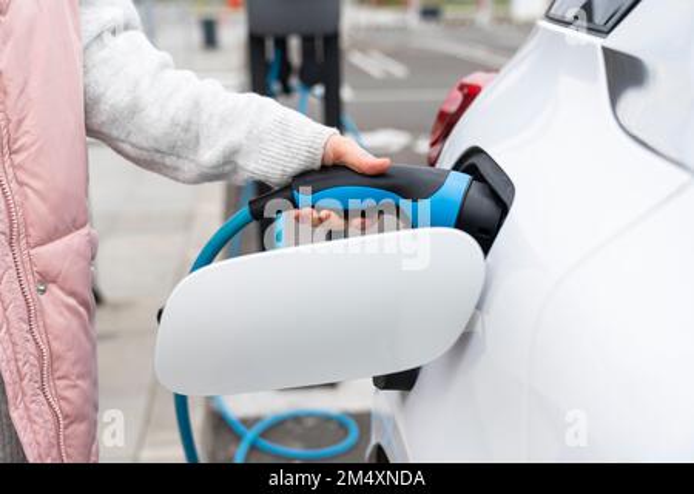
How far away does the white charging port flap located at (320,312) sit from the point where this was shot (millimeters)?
About 1003 mm
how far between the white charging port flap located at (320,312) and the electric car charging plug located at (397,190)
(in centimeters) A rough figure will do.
About 14 cm
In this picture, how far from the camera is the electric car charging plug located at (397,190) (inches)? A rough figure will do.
About 43 in
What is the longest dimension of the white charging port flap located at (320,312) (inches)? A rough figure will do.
About 10 in
